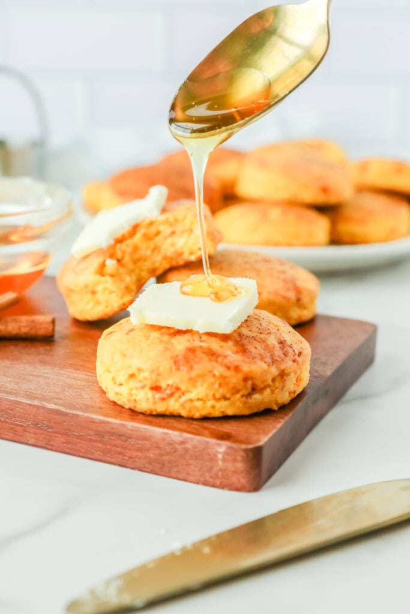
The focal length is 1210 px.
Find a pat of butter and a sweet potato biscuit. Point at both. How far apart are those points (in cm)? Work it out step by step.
Pat of butter: at (193, 308), depth ≈ 39.7 cm
Sweet potato biscuit: at (203, 368), depth ≈ 38.0 cm
Offset across the image ≈ 1.9 cm
Depth offset = 39.7 − 38.0 = 1.7 cm
Total distance = √(offset across the image² + depth offset²) = √(1.9² + 1.7²) = 2.5 cm
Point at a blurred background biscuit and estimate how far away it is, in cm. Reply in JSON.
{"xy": [295, 176], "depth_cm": 60.2}
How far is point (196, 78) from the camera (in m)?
0.415
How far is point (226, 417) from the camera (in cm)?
38.5
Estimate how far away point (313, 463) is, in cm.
38.9
